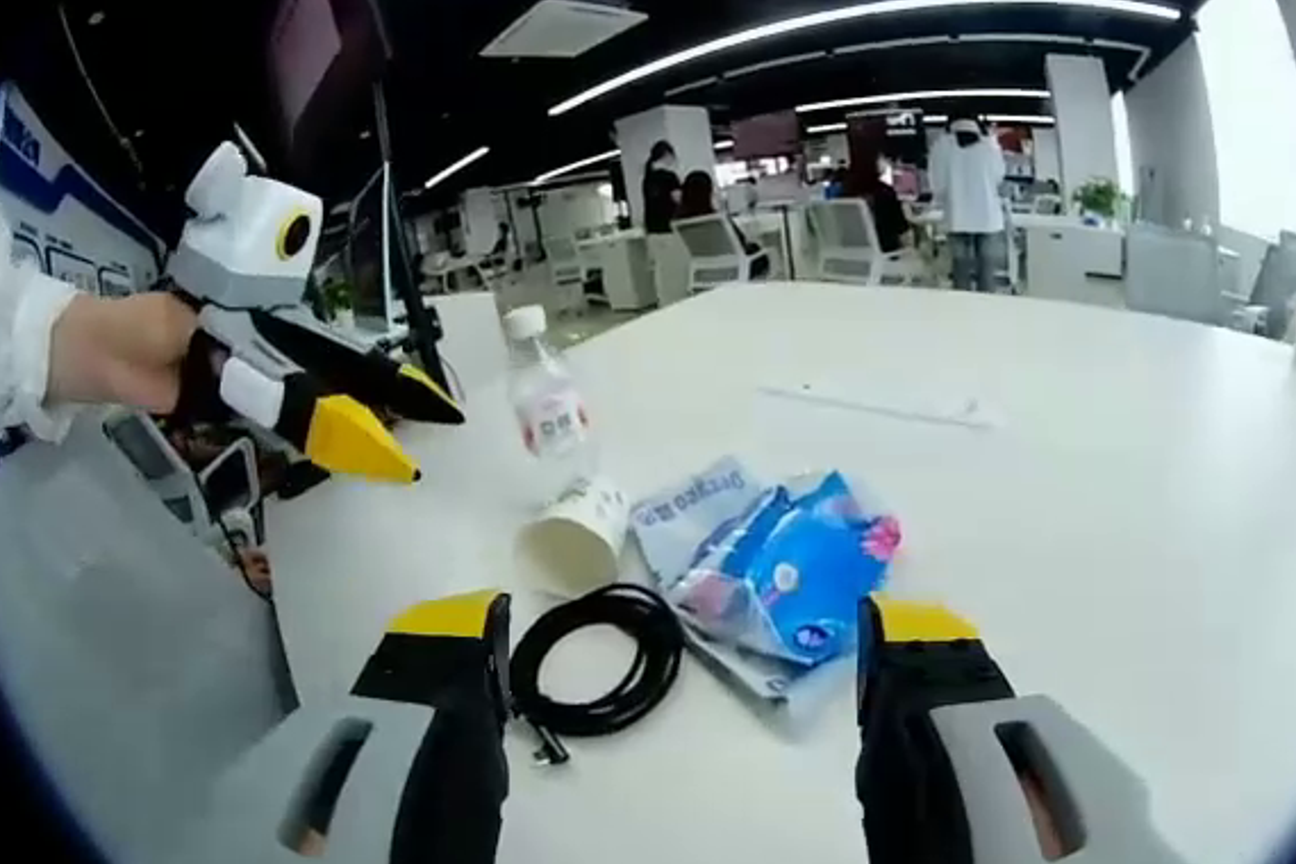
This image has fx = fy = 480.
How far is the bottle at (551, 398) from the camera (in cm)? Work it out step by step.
Real size ≈ 5.2 cm
Endpoints: (515, 410), (576, 391)
Apparent size = √((576 - 515)² + (410 - 391)²) = 64 px
Depth = focal length × real size / apparent size = 480 × 5.2 / 64 = 39.0 cm
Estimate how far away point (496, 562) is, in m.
0.348
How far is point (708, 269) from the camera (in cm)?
303.4
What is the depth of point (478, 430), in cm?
60.7
